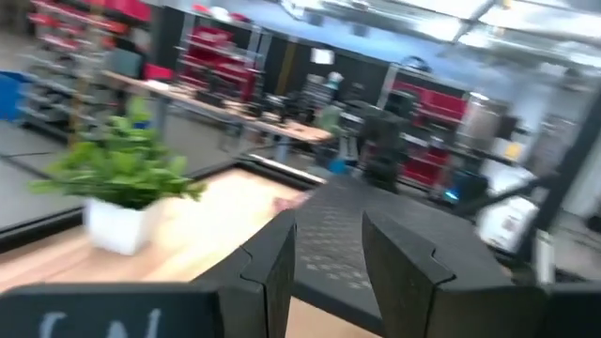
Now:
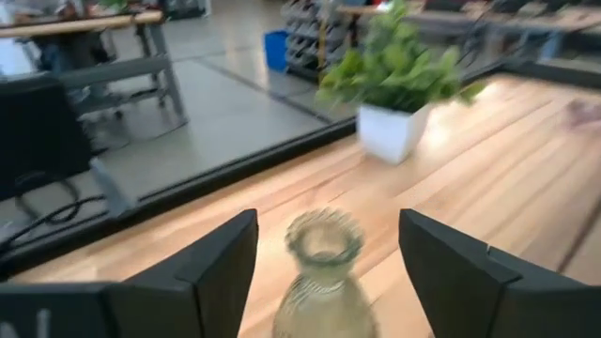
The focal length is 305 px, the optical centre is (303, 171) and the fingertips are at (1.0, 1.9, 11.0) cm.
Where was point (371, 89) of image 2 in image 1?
[99, 184]
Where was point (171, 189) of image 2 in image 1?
out of view
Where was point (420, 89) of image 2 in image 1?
[149, 188]
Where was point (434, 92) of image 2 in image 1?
[163, 190]
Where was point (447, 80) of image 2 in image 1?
[174, 181]
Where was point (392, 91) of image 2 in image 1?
[121, 188]
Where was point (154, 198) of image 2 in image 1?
out of view
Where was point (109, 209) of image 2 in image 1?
out of view
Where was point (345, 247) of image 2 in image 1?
out of view
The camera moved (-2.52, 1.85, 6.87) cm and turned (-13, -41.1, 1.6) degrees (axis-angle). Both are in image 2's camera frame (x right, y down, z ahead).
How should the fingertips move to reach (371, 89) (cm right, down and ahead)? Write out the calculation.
In image 1: (99, 184)
Lens distortion: small, but the shift is too small to rely on once the turn is undone
Depth by eye ~ 32.3 cm
Right of the camera = (x - centre x) * depth / focal length = (371 - 303) * 32.3 / 305 = 7.2 cm
Down from the camera = (y - centre y) * depth / focal length = (89 - 171) * 32.3 / 305 = -8.7 cm
Offset = (right, down, depth) - fingertips = (7.2, -8.7, 32.3) - (1.0, 1.9, 11.0) = (6.2, -10.6, 21.3) cm
If I closed now, would that point be between the fingertips? no
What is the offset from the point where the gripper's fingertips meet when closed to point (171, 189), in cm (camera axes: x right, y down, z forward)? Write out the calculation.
In image 1: out of view, so can't triangulate
Depth by eye ~ 32.6 cm
Right of the camera = (x - centre x) * depth / focal length = (171 - 303) * 32.6 / 305 = -14.1 cm
Down from the camera = (y - centre y) * depth / focal length = (189 - 171) * 32.6 / 305 = 1.9 cm
Offset = (right, down, depth) - fingertips = (-14.1, 1.9, 32.6) - (1.0, 1.9, 11.0) = (-15.1, 0.0, 21.6) cm
If I closed now, would that point be between the fingertips? no
